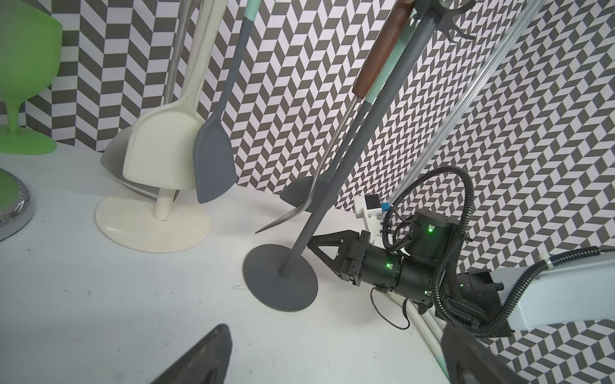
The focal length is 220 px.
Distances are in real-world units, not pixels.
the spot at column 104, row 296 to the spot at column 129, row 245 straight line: 7.2 cm
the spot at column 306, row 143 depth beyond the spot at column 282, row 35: 15.9 cm
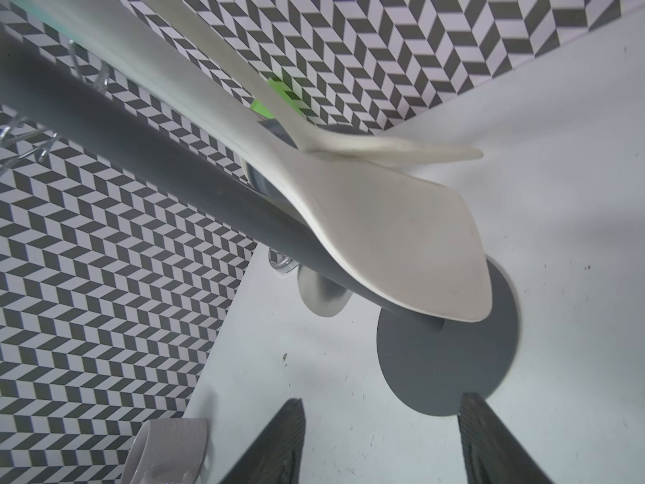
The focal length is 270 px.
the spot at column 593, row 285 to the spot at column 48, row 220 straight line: 74.7 cm
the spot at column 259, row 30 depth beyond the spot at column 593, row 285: 25.9 cm
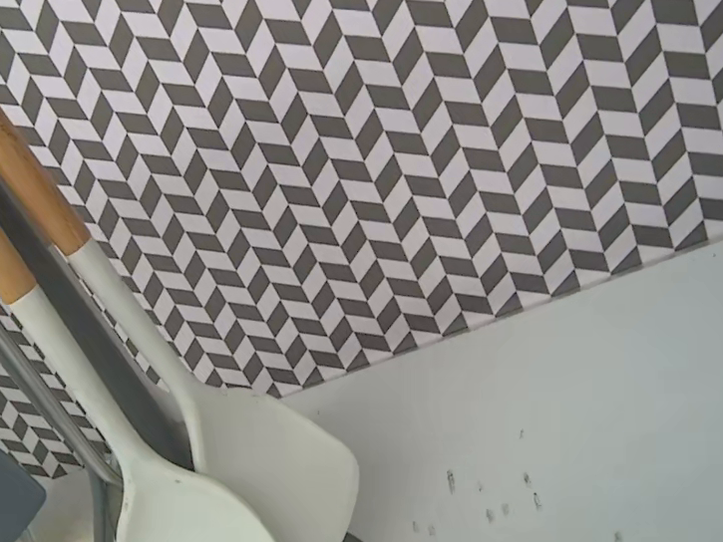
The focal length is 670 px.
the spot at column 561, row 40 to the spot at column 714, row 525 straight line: 30.0 cm
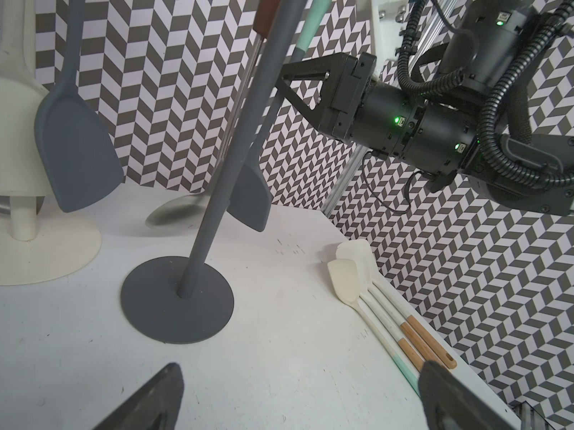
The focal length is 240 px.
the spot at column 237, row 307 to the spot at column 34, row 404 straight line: 21.8 cm
